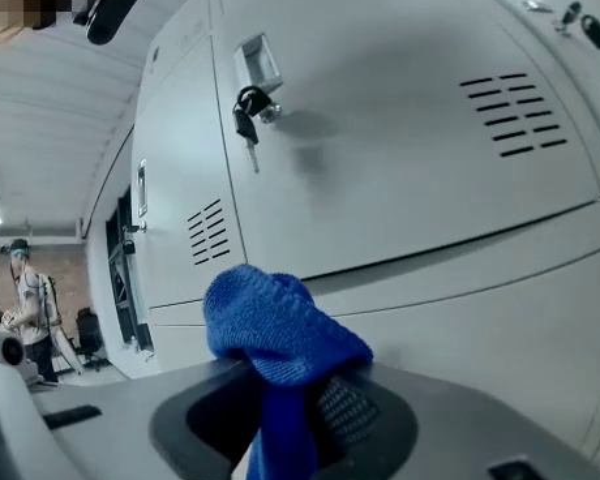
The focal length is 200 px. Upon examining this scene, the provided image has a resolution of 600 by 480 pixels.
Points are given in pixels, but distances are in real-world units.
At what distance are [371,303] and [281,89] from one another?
191 millimetres

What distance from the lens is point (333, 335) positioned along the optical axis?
73mm

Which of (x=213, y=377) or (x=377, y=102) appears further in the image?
(x=377, y=102)

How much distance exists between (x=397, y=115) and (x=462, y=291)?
0.12 metres

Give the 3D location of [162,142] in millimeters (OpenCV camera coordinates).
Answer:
(-222, -166, 268)

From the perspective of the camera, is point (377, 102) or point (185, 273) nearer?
point (377, 102)

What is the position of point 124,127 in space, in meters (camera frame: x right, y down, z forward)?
(-2.015, -1.391, 1.671)

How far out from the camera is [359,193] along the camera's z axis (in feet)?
0.41

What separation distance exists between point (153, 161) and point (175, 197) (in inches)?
4.83

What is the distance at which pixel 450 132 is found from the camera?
0.10m

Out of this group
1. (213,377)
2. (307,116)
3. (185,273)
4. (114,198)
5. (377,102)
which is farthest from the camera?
(114,198)

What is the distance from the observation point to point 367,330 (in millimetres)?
126

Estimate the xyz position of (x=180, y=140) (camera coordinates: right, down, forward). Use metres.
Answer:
(-0.166, -0.145, 0.239)

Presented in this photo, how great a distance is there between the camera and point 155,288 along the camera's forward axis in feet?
0.88

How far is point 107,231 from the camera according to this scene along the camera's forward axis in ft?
9.26

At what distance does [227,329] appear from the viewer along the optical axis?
0.266 feet

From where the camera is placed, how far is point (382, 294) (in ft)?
0.40

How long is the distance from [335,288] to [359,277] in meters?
0.02

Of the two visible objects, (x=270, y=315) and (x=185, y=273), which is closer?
(x=270, y=315)

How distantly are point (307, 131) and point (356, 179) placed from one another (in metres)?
0.06

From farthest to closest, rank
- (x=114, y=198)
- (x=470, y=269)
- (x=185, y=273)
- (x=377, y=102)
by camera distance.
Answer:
(x=114, y=198)
(x=185, y=273)
(x=377, y=102)
(x=470, y=269)

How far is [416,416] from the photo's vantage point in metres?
0.04

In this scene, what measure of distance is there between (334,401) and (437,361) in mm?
86
